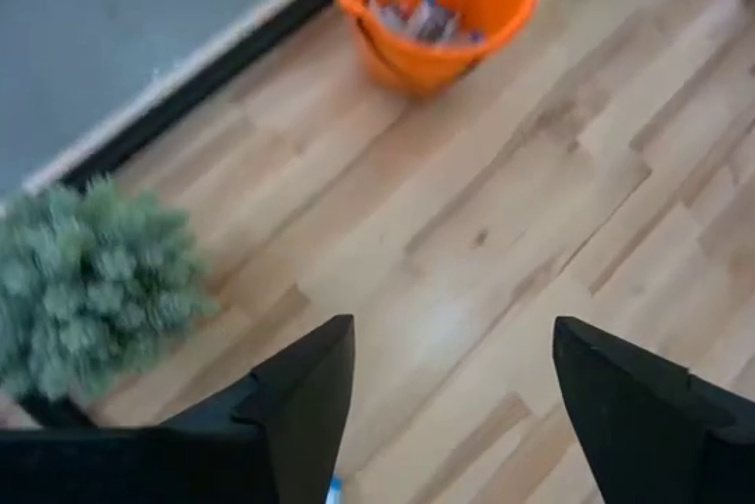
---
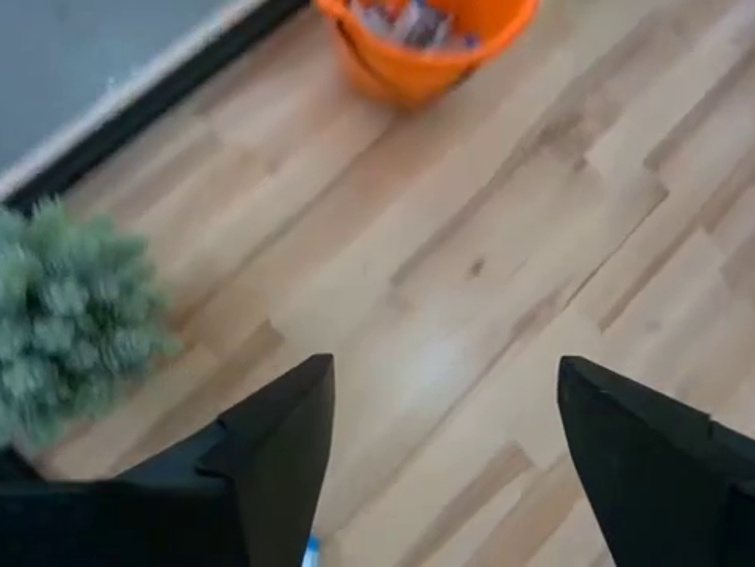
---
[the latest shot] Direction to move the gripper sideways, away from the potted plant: right.
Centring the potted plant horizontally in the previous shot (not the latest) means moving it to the right.
